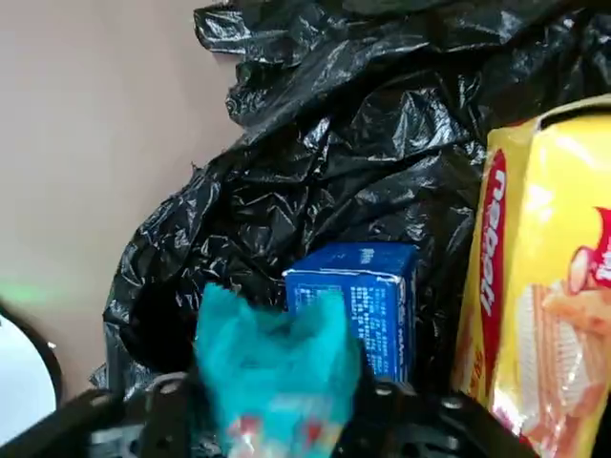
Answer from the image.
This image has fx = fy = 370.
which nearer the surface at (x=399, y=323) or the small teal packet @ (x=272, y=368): The small teal packet @ (x=272, y=368).
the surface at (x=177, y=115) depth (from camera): 253mm.
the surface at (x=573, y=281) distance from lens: 104mm.
